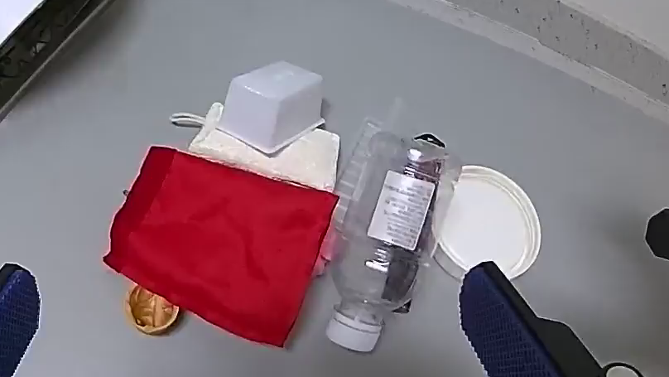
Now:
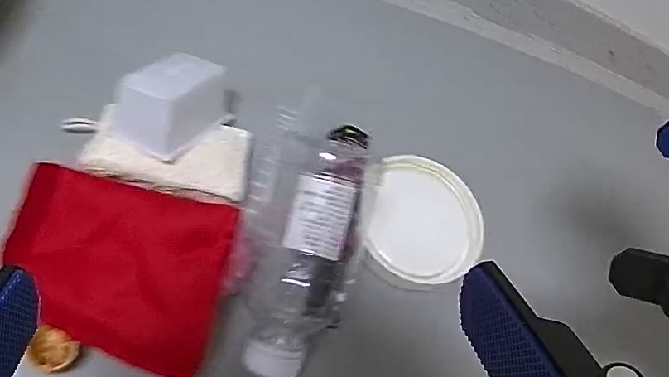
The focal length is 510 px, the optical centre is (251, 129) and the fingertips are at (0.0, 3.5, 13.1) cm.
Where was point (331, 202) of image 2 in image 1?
[412, 199]
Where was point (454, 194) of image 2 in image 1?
[516, 203]
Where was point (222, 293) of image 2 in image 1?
[314, 272]
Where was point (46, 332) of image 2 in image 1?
[148, 298]
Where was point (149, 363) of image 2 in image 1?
[246, 329]
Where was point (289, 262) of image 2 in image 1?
[372, 249]
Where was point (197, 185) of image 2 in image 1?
[295, 177]
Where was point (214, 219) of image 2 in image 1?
[314, 205]
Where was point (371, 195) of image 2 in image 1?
[445, 198]
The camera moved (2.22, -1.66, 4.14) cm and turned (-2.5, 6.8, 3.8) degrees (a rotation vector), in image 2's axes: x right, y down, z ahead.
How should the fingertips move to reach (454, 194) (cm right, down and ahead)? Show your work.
Same point in image 1: (516, 203)
Lens distortion: too large to triangulate
Estimated depth: about 34.4 cm
Right of the camera: about 14.6 cm
Down from the camera: about 4.7 cm
From the fingertips = (right, down, depth) - fingertips = (14.6, 4.7, 34.4) - (0.0, 3.5, 13.1) = (14.6, 1.2, 21.3) cm
Would the fingertips close on that exact spot? no
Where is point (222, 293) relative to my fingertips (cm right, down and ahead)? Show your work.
Same point in image 1: (314, 272)
Lens distortion: small
Without the rotation = (314, 272) rotated by (2.5, -6.8, -3.8) degrees = (261, 245)
Disparity in y = 245 - 293 = -48 px
Pixels from centre = 245 - 129 = 116 px
Depth = (focal length * move down - pixels from centre * move ahead) / disparity = (510 * (-1.66) - 116 * 4.14) / (-48) = (-846.6 - 480.24) / (-48) = -1326.84 / (-48) = 27.6 cm
Right of the camera: about -1.6 cm
Down from the camera: about 9.3 cm
From the fingertips = (right, down, depth) - fingertips = (-1.6, 9.3, 27.6) - (0.0, 3.5, 13.1) = (-1.6, 5.8, 14.5) cm
Would the fingertips close on that exact spot? no
